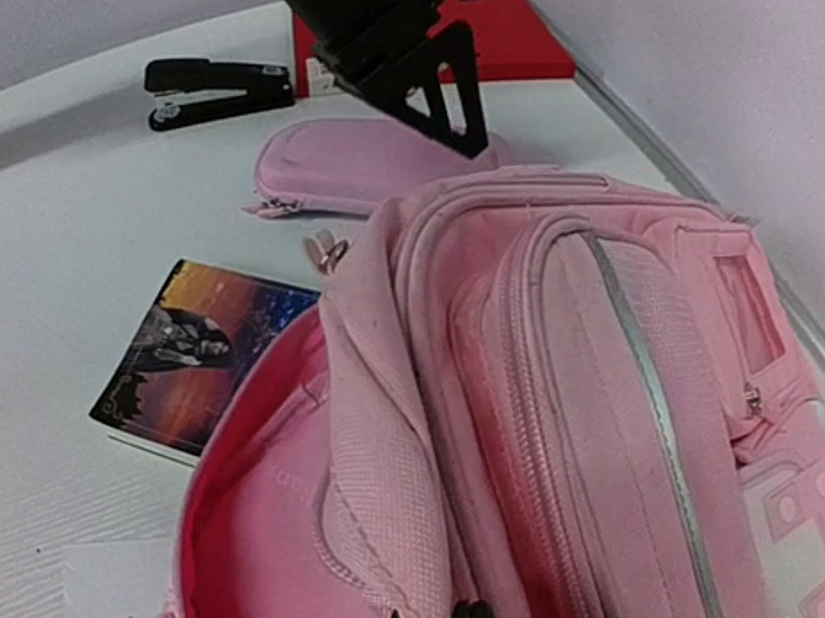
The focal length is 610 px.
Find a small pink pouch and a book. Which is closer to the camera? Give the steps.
Small pink pouch: pixel (323, 166), depth ≈ 48.6 cm
Book: pixel (212, 321), depth ≈ 41.6 cm
Depths: 41.6 < 48.6
Answer: book
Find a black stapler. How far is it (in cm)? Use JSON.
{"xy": [196, 89], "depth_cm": 53.8}
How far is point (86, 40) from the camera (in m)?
0.631
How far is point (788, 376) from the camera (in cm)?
33.1
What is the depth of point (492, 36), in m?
0.667
